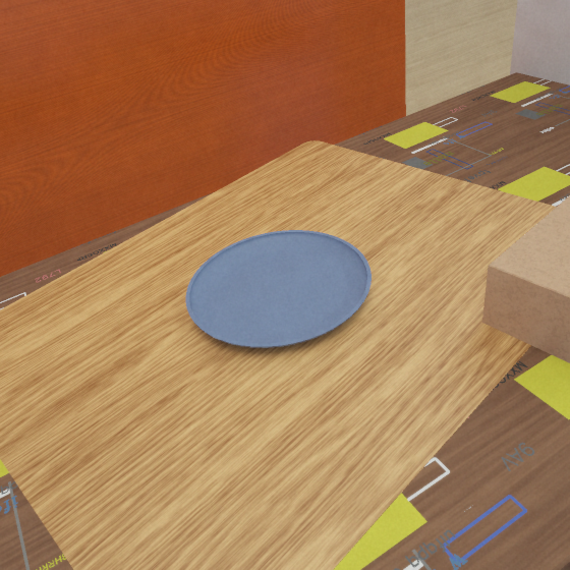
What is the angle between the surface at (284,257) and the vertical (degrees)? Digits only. 90
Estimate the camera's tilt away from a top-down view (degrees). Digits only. 53
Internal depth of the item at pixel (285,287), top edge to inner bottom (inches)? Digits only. 0.4
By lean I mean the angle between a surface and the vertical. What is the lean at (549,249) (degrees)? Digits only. 90
